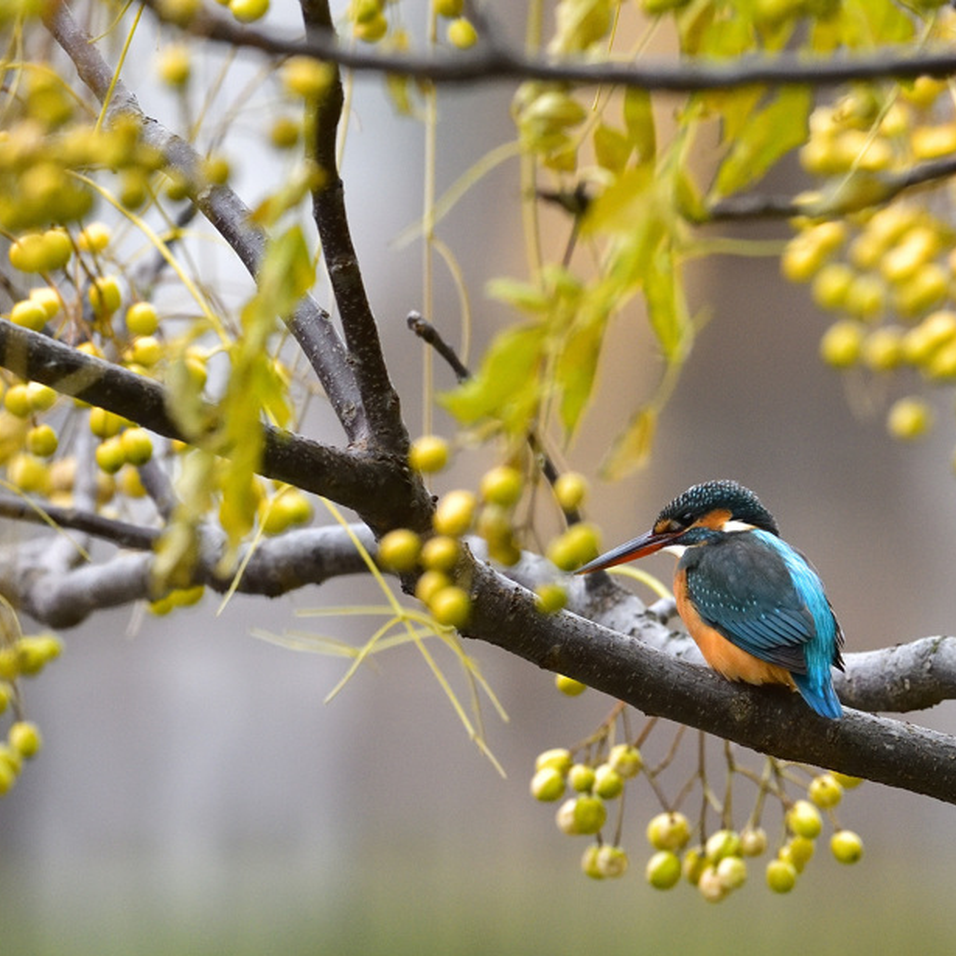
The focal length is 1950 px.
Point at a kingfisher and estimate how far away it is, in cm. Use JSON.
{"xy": [745, 591], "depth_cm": 71.0}
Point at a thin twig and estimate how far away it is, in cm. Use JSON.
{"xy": [0, 505], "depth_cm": 74.5}
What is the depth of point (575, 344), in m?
0.421
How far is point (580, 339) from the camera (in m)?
0.421
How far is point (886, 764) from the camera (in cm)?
59.3
